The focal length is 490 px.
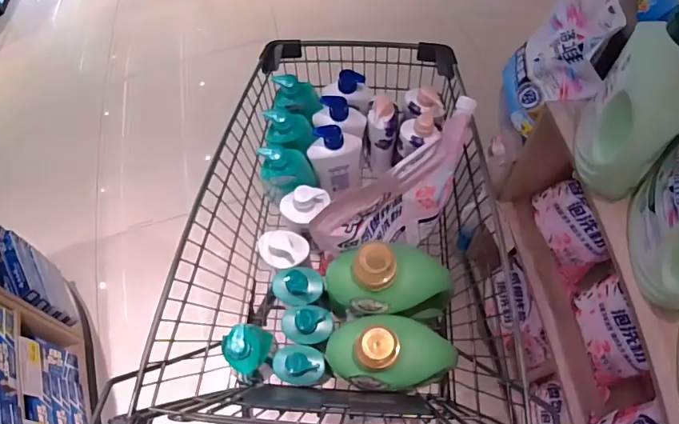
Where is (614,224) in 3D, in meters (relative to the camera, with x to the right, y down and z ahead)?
(0.432, 0.001, 0.696)

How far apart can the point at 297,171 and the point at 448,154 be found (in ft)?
0.944

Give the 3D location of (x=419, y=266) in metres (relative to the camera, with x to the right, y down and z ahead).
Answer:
(0.121, 0.082, 0.738)

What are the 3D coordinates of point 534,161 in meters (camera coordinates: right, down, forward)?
(0.390, -0.116, 0.945)

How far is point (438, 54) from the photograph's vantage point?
0.906 metres

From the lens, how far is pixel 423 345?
687 millimetres

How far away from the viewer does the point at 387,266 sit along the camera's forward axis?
2.239ft

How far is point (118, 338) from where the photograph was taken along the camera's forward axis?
1485 millimetres

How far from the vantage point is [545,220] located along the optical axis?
102.5 centimetres

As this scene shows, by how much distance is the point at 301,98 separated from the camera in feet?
3.053

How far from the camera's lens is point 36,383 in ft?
3.333

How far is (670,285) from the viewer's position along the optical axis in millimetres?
573

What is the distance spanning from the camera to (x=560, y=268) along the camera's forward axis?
3.262ft
